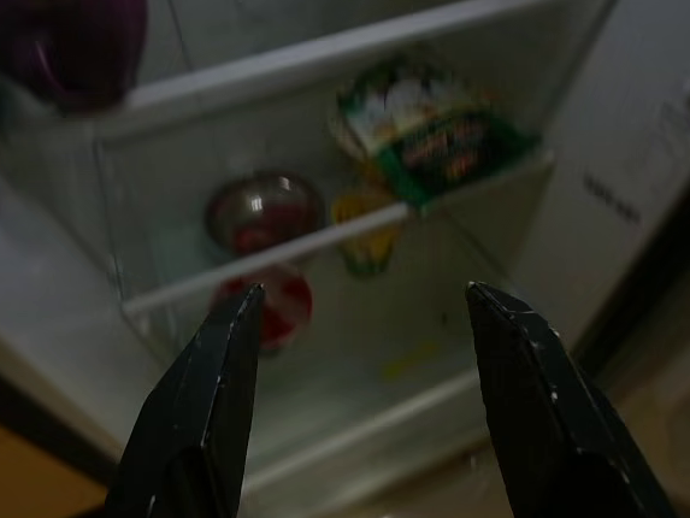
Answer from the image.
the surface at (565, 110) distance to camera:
466 millimeters
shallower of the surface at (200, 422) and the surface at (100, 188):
the surface at (200, 422)
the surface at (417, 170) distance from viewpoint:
467 millimeters
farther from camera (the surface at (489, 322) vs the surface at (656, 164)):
the surface at (656, 164)
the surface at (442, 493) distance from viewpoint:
796 millimeters
